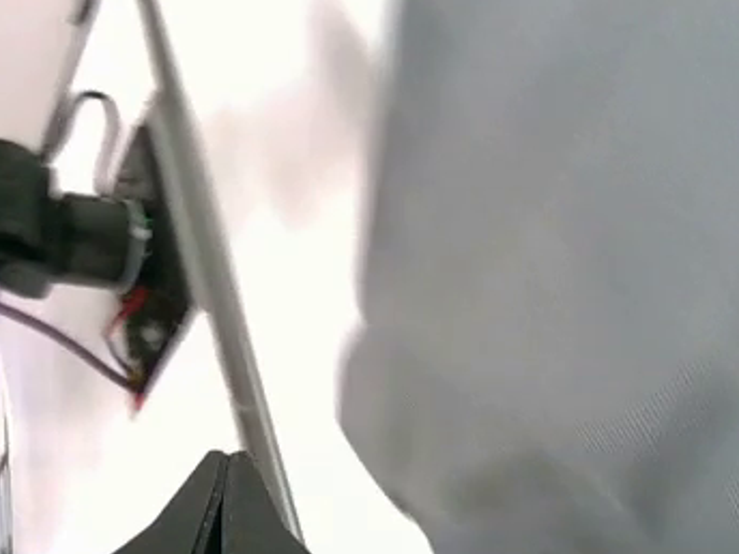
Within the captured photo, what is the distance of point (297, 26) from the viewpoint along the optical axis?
0.451 metres

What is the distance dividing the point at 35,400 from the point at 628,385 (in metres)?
0.704

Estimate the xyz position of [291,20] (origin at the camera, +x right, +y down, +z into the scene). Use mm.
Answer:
(-43, -135, 459)

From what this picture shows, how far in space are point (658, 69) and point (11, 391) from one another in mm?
828

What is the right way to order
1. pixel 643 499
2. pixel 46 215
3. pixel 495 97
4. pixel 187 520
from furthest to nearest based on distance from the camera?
pixel 46 215 → pixel 495 97 → pixel 643 499 → pixel 187 520

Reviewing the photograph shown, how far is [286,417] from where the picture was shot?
40.7 cm

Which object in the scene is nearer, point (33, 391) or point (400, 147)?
point (400, 147)

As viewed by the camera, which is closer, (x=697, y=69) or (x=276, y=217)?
(x=697, y=69)

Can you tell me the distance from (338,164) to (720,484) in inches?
9.10

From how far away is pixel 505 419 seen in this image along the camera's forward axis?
28.6cm

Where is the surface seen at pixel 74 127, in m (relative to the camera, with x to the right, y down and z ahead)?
(-0.279, -0.141, 0.785)

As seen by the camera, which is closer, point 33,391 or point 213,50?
point 213,50

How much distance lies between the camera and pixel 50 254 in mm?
507

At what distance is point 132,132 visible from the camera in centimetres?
64.0

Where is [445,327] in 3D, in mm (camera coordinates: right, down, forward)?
(28, 19, 320)

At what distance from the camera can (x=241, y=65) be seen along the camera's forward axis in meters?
0.506

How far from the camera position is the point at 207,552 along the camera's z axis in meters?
0.092

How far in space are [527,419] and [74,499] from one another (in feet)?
1.653

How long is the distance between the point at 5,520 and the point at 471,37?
0.777 meters

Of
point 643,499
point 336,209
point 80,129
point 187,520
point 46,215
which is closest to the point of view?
point 187,520

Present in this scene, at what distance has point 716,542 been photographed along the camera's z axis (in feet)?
0.719

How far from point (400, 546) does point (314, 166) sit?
188 millimetres

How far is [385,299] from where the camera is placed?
1.159ft
